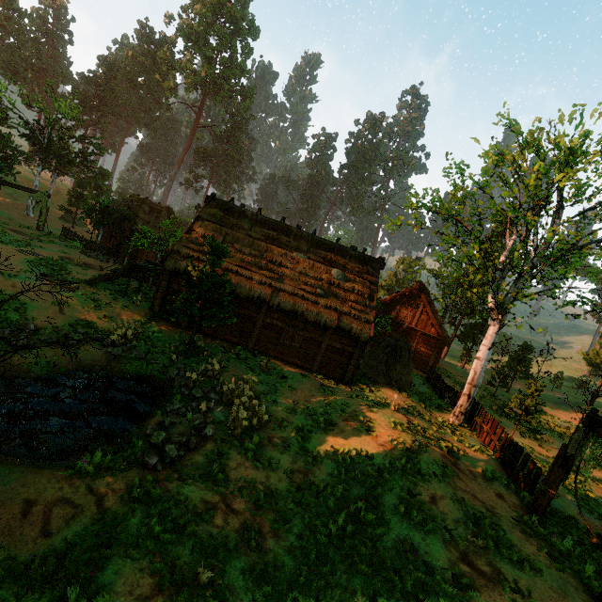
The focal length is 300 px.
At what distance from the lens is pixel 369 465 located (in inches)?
396

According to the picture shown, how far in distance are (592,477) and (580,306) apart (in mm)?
9262

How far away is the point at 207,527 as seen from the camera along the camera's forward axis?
7266mm

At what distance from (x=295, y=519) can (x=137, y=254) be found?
25270mm

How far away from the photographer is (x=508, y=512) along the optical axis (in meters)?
9.19

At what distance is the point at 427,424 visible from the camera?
13.7m

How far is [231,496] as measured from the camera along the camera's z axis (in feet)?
28.1

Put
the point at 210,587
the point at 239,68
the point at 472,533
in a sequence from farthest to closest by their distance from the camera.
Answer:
the point at 239,68 > the point at 472,533 > the point at 210,587

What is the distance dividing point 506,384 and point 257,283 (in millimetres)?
26367

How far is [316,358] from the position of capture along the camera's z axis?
58.2 feet

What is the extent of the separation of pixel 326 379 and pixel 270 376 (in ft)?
11.6

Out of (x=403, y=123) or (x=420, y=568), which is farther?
(x=403, y=123)

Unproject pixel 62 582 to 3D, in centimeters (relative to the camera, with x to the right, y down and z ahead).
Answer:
(-437, 516, 552)

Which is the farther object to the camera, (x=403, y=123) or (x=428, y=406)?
(x=403, y=123)

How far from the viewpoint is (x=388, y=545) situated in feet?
24.4

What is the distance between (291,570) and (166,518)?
3090 millimetres

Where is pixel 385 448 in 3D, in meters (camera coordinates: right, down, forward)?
(3.07, 5.37, 10.98)

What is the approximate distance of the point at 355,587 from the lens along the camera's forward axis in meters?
6.60

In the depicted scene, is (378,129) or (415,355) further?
(378,129)

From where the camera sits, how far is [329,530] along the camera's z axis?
7.80m

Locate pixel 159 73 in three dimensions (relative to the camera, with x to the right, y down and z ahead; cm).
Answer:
(-2895, -4646, 6156)

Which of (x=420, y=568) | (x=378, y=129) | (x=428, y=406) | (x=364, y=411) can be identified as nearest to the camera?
(x=420, y=568)

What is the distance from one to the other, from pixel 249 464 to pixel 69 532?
16.0 ft
